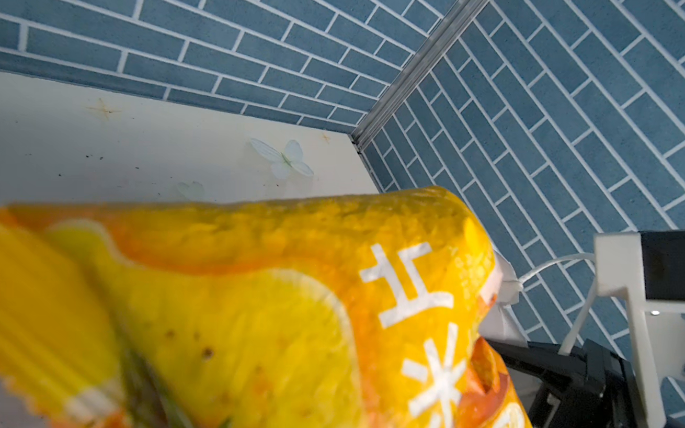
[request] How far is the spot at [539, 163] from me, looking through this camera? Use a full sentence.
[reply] The spot at [539, 163] sits 58 centimeters from the camera.
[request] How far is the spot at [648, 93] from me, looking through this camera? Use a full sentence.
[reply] The spot at [648, 93] sits 47 centimeters from the camera.
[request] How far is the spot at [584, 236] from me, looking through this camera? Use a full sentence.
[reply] The spot at [584, 236] sits 54 centimeters from the camera.
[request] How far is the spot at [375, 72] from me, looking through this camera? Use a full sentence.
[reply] The spot at [375, 72] sits 72 centimeters from the camera.
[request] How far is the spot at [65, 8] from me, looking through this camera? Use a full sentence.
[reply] The spot at [65, 8] sits 43 centimeters from the camera.
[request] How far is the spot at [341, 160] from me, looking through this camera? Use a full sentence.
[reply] The spot at [341, 160] sits 73 centimeters from the camera.
